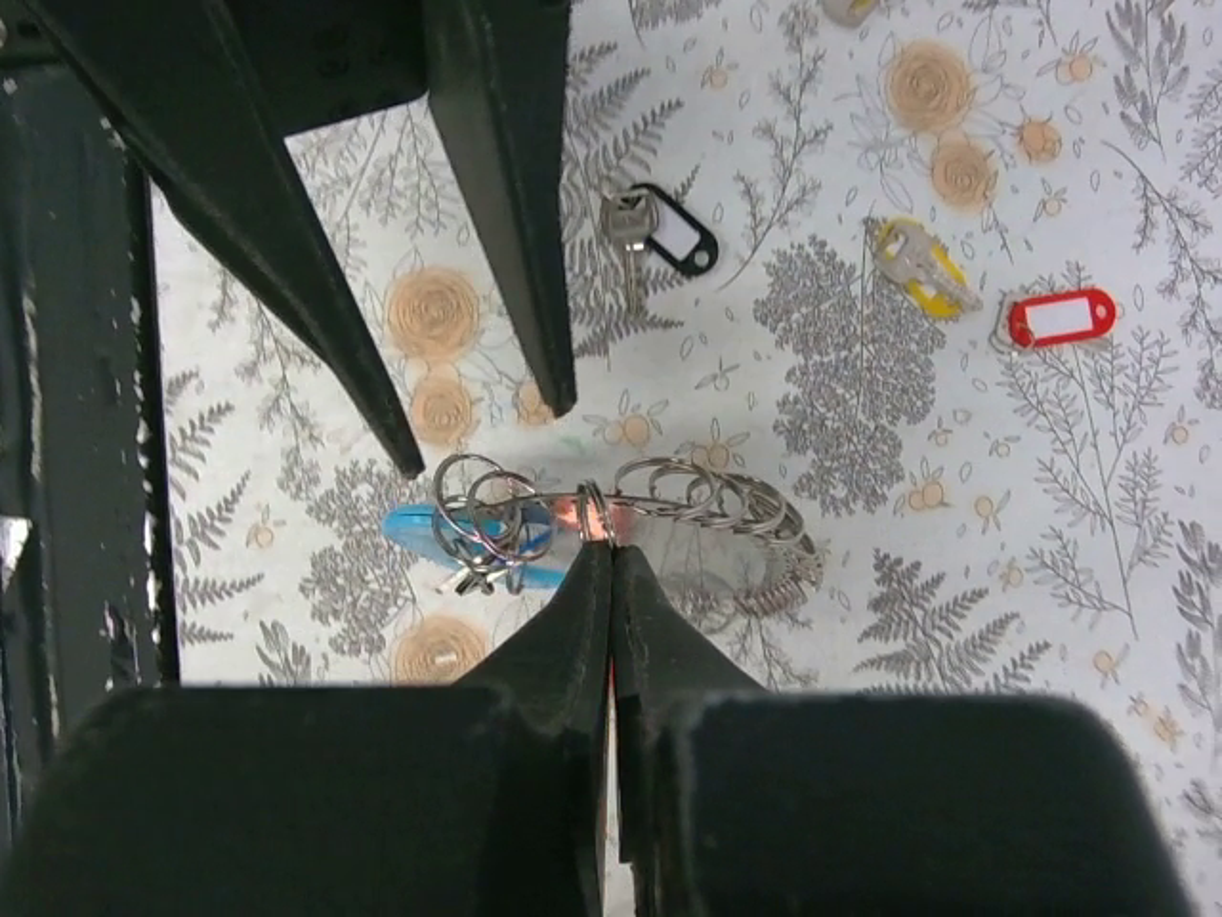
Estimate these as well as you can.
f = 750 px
the red-tagged key width across (centimeters) = 2
